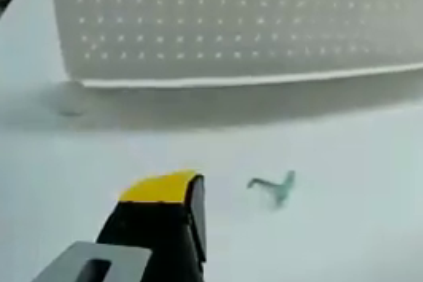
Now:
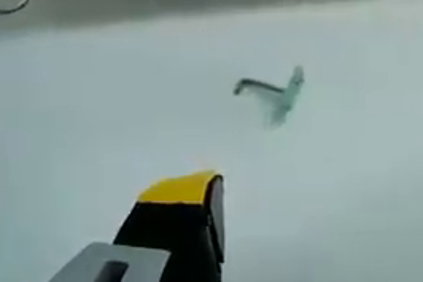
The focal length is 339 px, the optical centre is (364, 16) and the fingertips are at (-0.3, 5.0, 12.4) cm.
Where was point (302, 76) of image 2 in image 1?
[295, 177]
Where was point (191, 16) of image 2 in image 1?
[216, 130]
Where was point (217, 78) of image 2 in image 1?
[233, 178]
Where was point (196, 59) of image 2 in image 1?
[219, 164]
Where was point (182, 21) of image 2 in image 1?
[209, 134]
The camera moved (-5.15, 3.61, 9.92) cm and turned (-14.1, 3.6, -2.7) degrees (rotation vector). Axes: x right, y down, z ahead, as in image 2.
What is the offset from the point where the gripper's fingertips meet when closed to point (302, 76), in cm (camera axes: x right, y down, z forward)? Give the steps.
Match in image 1: (295, 177)
Lens distortion: too large to triangulate
Estimated depth ~ 25.9 cm
Right of the camera ~ -4.9 cm
Down from the camera ~ 4.7 cm
Offset = (right, down, depth) - fingertips = (-4.9, 4.7, 25.9) - (-0.3, 5.0, 12.4) = (-4.6, -0.3, 13.5) cm
Is that point where the fingertips would close? no
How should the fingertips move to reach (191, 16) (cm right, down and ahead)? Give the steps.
Match in image 1: (216, 130)
Lens distortion: too large to triangulate
Estimated depth ~ 26.5 cm
Right of the camera ~ -14.9 cm
Down from the camera ~ 0.0 cm
Offset = (right, down, depth) - fingertips = (-14.9, 0.0, 26.5) - (-0.3, 5.0, 12.4) = (-14.6, -5.0, 14.1) cm
Is that point where the fingertips would close? no
